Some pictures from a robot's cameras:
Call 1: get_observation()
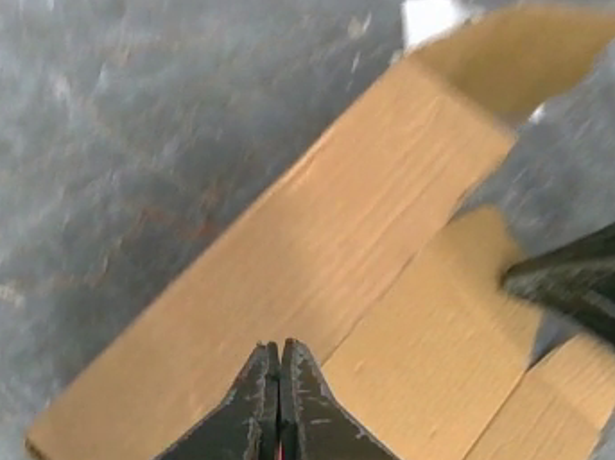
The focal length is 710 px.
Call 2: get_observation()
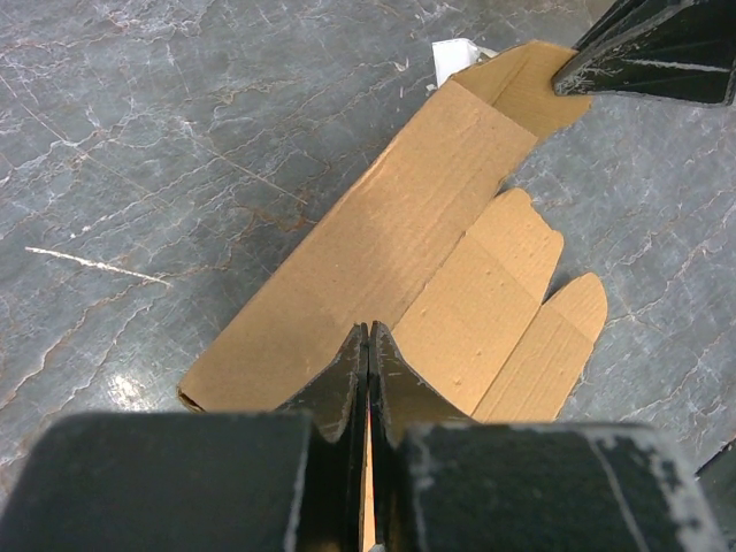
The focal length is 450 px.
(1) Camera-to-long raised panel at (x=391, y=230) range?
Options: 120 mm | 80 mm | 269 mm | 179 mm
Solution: 179 mm
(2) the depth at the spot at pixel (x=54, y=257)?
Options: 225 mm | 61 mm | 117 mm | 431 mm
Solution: 225 mm
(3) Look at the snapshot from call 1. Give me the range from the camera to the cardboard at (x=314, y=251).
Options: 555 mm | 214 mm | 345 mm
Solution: 214 mm
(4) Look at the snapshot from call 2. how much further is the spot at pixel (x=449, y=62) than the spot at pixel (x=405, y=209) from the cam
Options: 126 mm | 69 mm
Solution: 126 mm
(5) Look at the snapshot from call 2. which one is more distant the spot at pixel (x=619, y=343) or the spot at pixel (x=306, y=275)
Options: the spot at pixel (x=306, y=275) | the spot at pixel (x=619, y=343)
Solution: the spot at pixel (x=619, y=343)
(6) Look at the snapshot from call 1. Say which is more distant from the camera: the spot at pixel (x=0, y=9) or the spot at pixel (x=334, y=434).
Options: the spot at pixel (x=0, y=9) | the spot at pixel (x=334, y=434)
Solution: the spot at pixel (x=0, y=9)
